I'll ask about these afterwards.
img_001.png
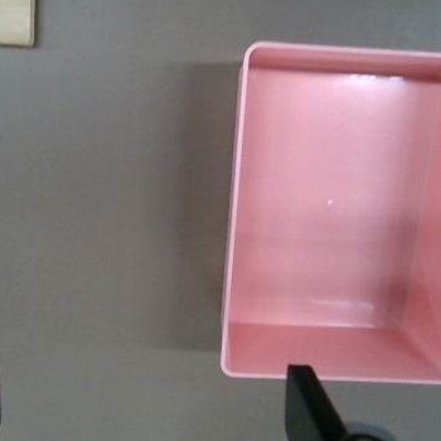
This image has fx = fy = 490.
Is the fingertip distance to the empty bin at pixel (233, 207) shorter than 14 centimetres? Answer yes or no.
no
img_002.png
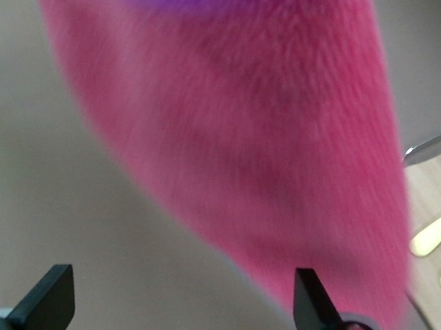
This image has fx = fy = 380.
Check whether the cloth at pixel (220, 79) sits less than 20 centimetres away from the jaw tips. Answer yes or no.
yes
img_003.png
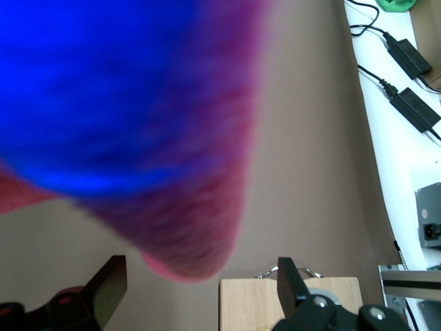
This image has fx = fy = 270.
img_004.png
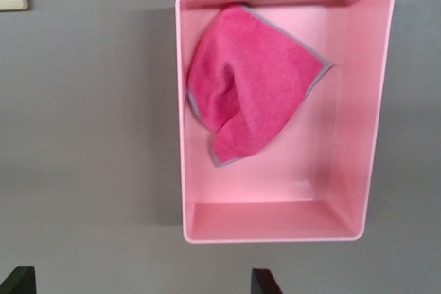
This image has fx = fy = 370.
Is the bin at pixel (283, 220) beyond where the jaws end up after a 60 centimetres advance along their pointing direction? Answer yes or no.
no
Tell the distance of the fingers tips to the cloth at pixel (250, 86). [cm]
About 38.4 centimetres.
